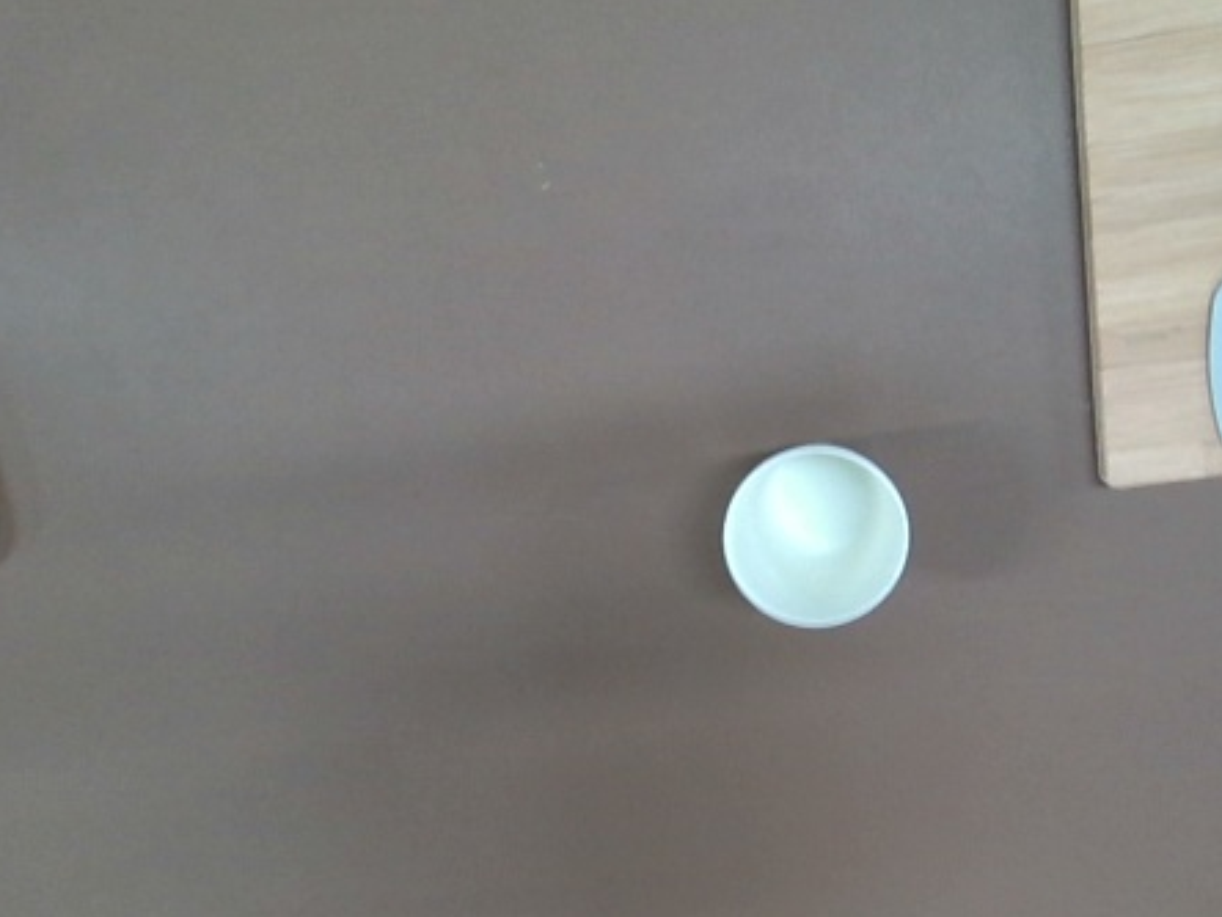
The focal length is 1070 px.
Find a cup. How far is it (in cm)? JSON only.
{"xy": [816, 530], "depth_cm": 46.9}
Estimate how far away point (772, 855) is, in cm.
57.4
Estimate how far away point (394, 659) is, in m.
0.56
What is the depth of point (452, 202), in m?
0.49
